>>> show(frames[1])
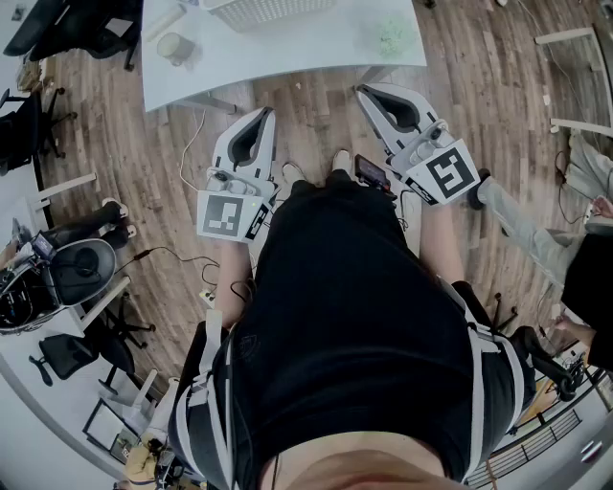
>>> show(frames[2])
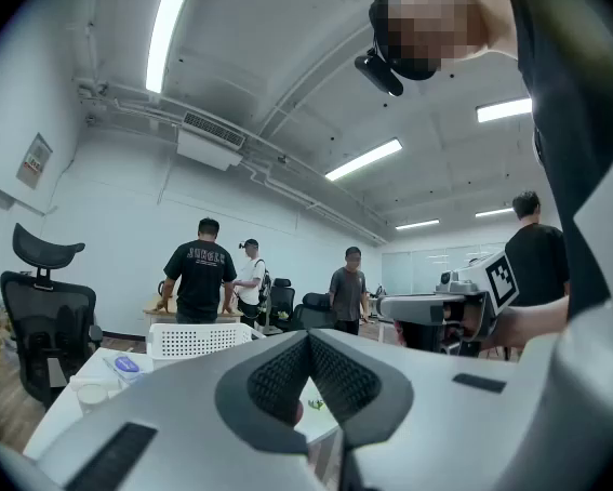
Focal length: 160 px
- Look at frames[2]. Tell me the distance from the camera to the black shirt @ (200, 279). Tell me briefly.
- Roughly 111 cm.
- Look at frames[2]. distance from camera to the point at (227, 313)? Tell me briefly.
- 156 cm.
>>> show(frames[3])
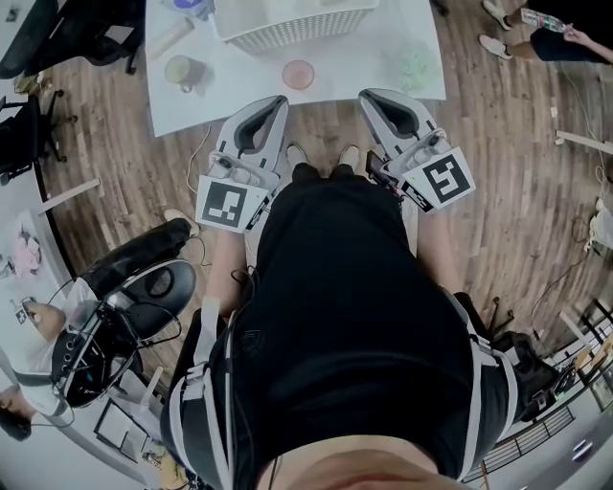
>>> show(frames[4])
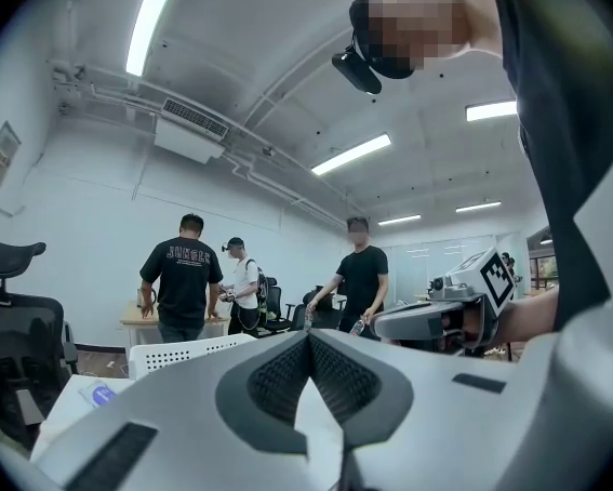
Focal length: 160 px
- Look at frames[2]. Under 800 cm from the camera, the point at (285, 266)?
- Yes.
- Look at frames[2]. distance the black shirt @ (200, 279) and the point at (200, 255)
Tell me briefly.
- Just about 18 cm.
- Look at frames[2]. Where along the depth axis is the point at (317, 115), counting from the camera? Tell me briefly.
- 216 cm from the camera.
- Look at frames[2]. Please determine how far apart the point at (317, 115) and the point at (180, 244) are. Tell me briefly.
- It's about 287 cm.
